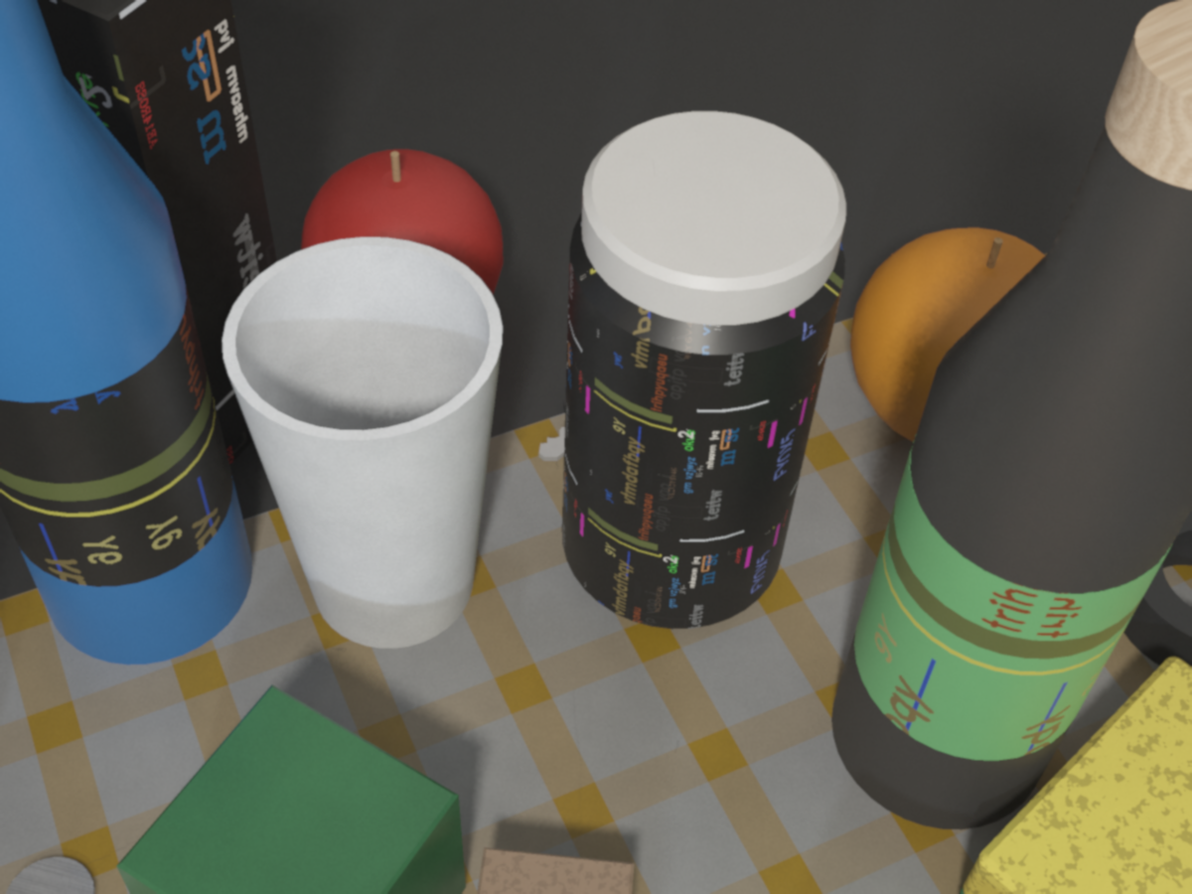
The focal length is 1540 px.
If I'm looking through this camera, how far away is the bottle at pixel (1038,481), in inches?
Judging by eye, the bottle at pixel (1038,481) is 12.0 inches from the camera.

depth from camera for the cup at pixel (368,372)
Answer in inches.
The depth of the cup at pixel (368,372) is 16.8 inches.

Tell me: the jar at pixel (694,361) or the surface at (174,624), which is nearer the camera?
In the depth comparison of the jar at pixel (694,361) and the surface at (174,624), the closer one is the jar at pixel (694,361).

